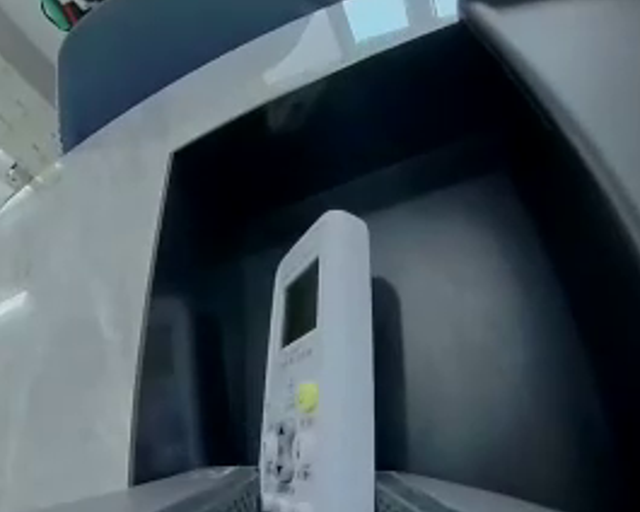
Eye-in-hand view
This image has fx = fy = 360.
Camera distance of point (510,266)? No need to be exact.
12 cm
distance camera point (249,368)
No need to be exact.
14 cm
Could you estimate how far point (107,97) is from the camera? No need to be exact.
36 cm
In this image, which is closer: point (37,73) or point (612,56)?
point (612,56)
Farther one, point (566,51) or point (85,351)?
point (85,351)
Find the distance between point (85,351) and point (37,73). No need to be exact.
408 cm
